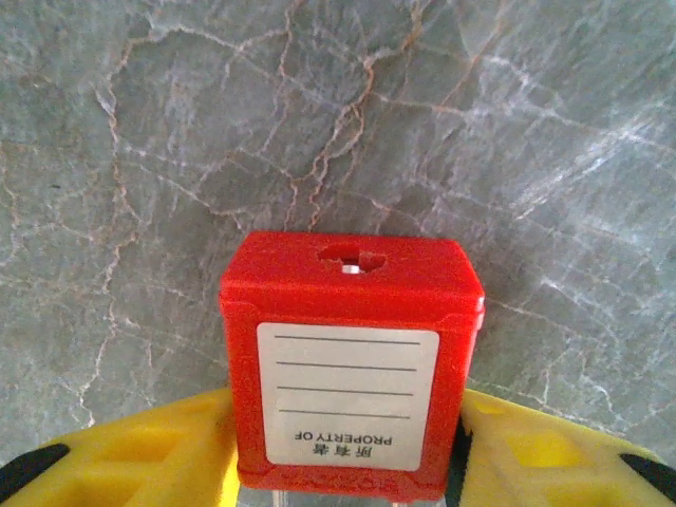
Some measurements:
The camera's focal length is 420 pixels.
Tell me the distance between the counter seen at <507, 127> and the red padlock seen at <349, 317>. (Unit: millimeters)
About 40 mm apart.
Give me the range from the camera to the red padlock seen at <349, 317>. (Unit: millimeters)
Approximately 62 mm.
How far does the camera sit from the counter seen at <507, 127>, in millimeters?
I'd say 67 mm.
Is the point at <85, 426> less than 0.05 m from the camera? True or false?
false
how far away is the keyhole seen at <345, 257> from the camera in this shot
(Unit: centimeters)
The keyhole seen at <345, 257> sits about 7.1 cm away.
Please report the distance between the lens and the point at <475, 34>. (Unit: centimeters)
6.1 cm or so.
